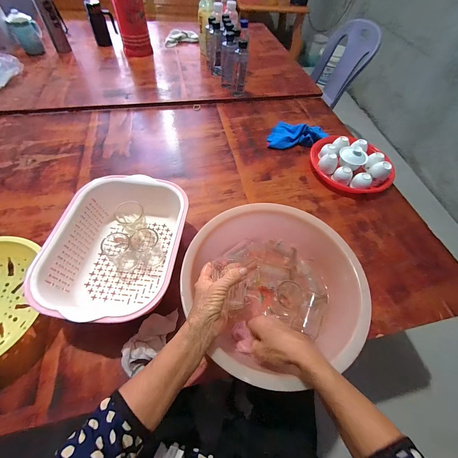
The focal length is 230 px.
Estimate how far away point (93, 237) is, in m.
0.420
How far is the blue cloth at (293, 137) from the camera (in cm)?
77.8
